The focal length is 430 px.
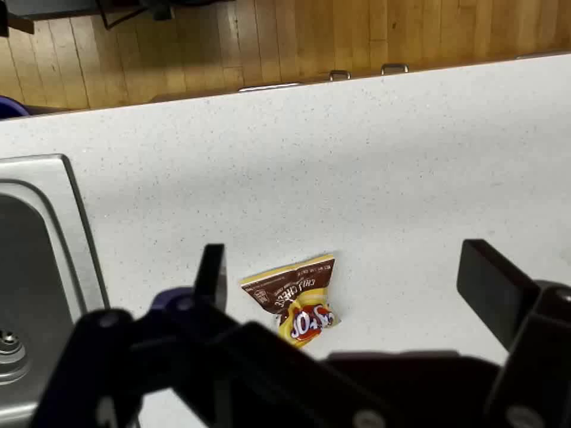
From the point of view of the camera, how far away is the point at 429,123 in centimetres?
56.4

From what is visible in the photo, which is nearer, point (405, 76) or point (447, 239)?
point (405, 76)

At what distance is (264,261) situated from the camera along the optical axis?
1.894 feet

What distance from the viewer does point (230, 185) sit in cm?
53.4

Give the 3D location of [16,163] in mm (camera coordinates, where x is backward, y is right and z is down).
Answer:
(-470, -301, -57)

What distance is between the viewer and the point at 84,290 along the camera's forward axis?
535mm

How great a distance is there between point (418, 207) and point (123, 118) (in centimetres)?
39.5

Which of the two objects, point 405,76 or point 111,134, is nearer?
point 111,134

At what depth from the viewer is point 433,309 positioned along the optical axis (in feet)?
2.169

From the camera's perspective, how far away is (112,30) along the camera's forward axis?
1216 millimetres

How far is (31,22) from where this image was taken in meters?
0.617

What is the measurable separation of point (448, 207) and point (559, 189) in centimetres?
17.0

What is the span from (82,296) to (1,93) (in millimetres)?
993

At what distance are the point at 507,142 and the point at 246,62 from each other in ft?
2.973

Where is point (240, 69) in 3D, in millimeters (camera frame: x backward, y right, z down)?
(-1318, -138, -442)

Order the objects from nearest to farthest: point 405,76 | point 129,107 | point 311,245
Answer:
point 129,107 → point 405,76 → point 311,245

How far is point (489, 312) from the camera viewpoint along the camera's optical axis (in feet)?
0.474

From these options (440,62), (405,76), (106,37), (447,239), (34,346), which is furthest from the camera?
(440,62)

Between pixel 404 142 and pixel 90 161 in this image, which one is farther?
pixel 404 142

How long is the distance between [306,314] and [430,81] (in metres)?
0.330

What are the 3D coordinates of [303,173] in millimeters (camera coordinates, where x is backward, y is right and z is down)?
(-549, 22, -51)

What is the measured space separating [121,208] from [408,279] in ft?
1.332

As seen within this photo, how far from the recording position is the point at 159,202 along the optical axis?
0.522 metres
